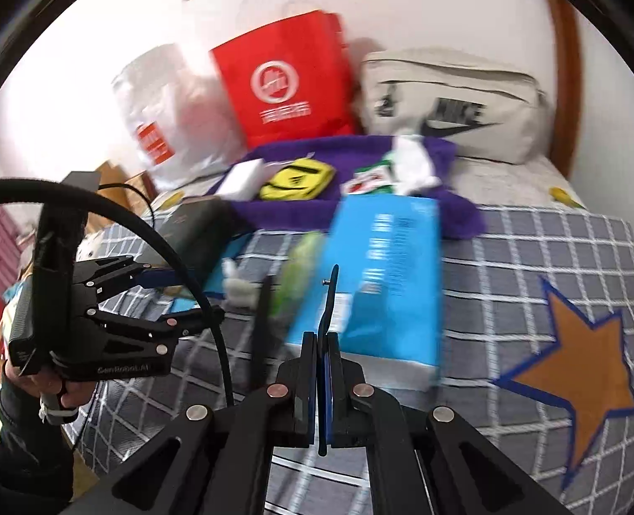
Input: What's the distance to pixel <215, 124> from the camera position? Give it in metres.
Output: 0.461
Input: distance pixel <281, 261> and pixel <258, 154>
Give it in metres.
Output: 0.288
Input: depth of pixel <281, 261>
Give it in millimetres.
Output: 278
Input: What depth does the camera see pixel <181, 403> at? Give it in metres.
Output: 0.178
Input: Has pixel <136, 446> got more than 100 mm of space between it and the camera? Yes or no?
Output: yes
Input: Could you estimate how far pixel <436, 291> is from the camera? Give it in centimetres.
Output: 14.7
